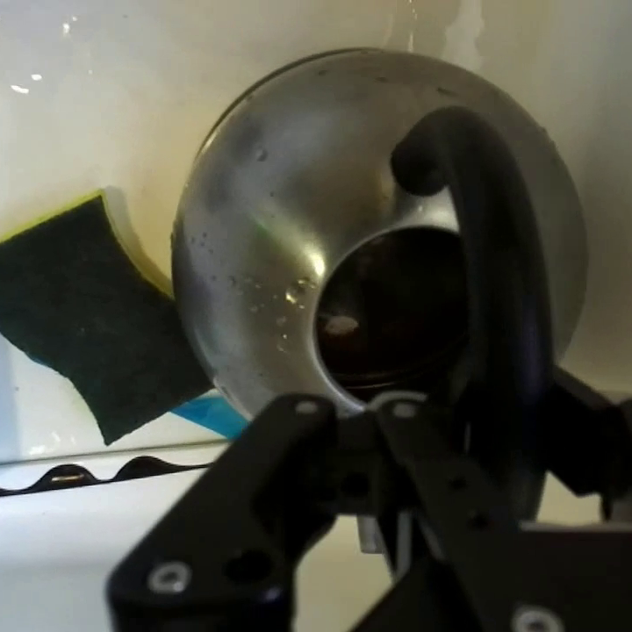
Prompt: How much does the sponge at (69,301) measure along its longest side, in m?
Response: 0.113 metres.

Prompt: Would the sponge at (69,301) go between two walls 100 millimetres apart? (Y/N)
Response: Y.

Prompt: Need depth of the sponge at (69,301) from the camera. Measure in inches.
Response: 12.3 inches.

